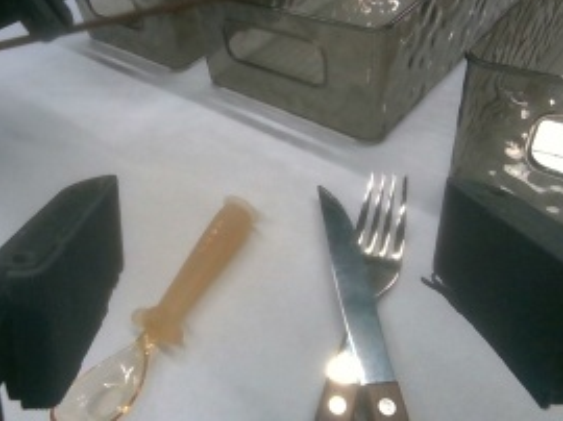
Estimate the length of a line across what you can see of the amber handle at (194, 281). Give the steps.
Real span ≈ 8.3 cm
Edges: (150, 338), (252, 208)
Span in pixels = √((252 - 150)² + (338 - 208)²) = 165 px
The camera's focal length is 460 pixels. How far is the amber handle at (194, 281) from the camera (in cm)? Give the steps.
Depth = focal length × real span / span in pixels = 460 × 8.3 / 165 = 23.1 cm
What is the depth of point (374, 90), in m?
0.251
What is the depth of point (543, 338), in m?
0.074
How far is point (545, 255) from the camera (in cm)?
7.2
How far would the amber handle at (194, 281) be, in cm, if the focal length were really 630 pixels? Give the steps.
Depth = focal length × real span / span in pixels = 630 × 8.3 / 165 = 31.7 cm
